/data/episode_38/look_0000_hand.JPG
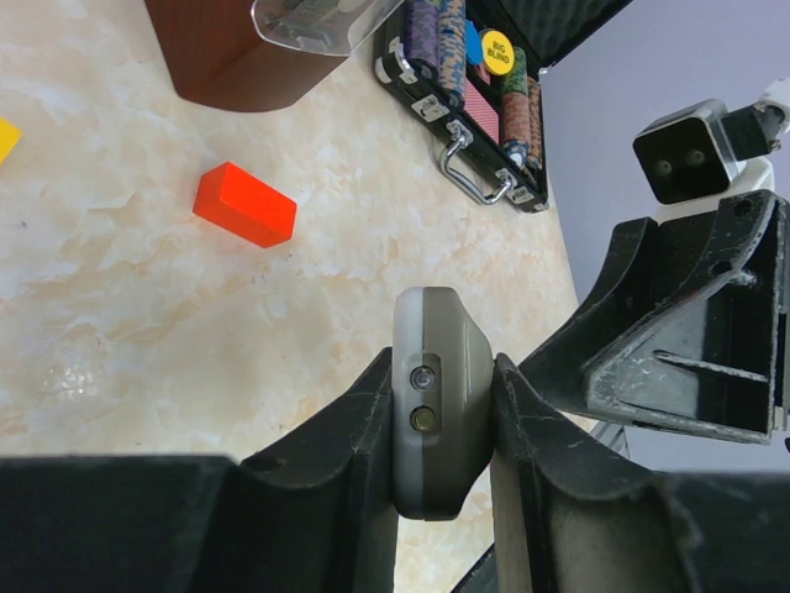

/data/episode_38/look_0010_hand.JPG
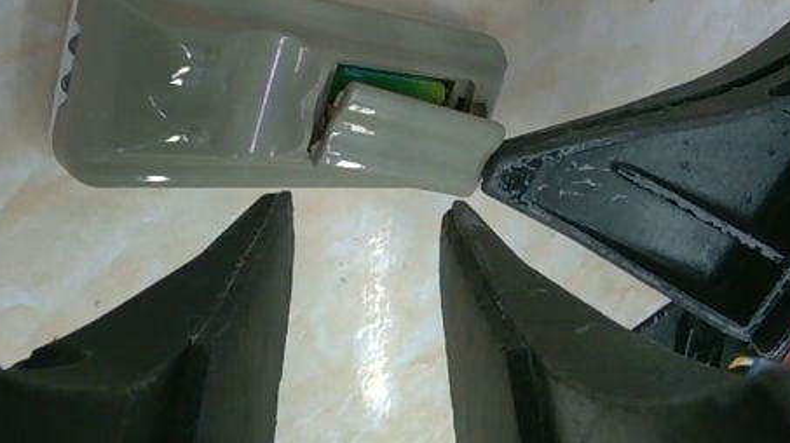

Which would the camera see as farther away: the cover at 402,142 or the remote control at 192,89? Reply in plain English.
Of the cover at 402,142 and the remote control at 192,89, the more remote from the camera is the cover.

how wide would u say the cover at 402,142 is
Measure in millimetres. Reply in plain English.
The cover at 402,142 is approximately 22 mm in width.

